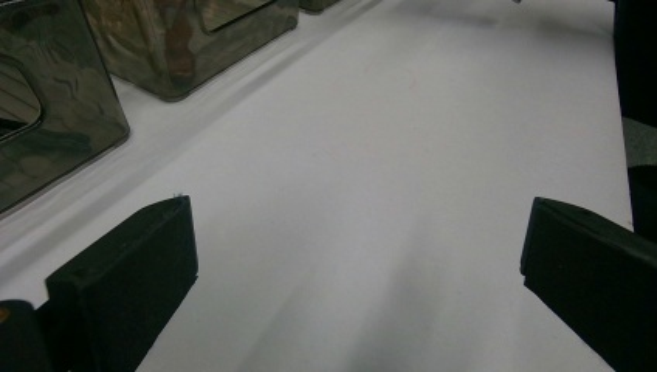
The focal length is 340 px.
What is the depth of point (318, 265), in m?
0.147
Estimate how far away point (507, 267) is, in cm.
15.5
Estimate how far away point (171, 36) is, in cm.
18.6
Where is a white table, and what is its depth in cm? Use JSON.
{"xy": [403, 140], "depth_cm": 20.8}
